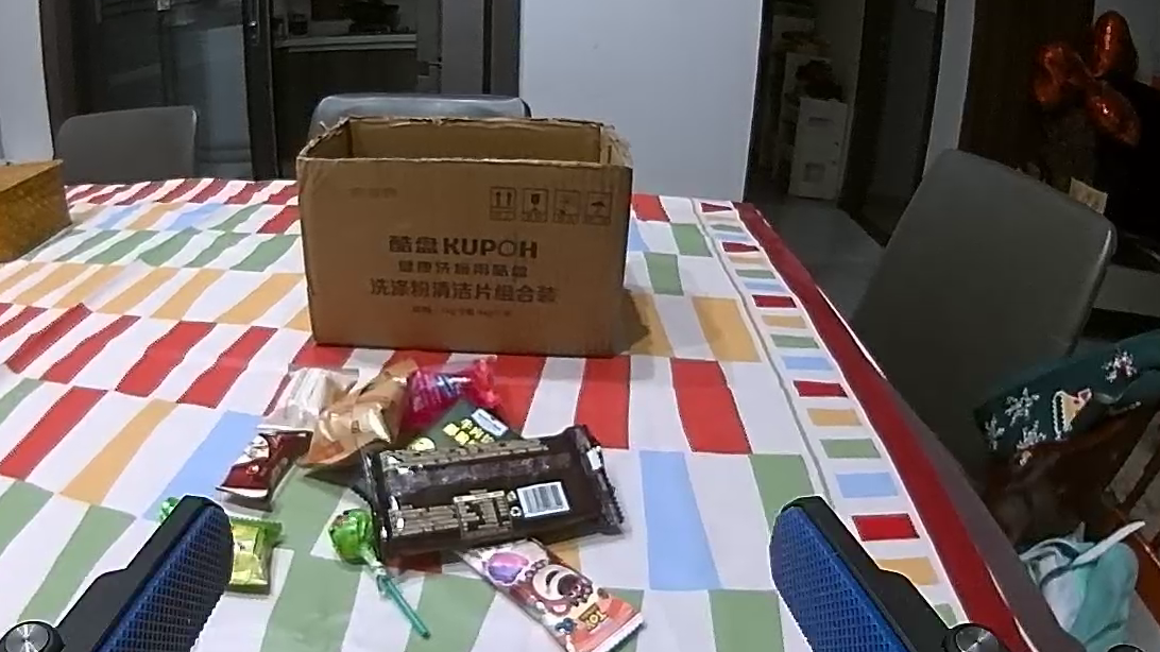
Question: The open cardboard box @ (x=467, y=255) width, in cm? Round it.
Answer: 23 cm

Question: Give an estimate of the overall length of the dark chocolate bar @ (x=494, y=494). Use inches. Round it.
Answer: 5 in

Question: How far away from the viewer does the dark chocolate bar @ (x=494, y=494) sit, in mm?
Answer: 316 mm

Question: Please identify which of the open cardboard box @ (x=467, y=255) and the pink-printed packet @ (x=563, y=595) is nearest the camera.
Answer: the pink-printed packet

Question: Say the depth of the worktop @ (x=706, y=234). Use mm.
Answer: 745 mm

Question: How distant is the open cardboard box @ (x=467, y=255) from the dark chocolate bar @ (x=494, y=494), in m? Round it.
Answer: 0.19 m

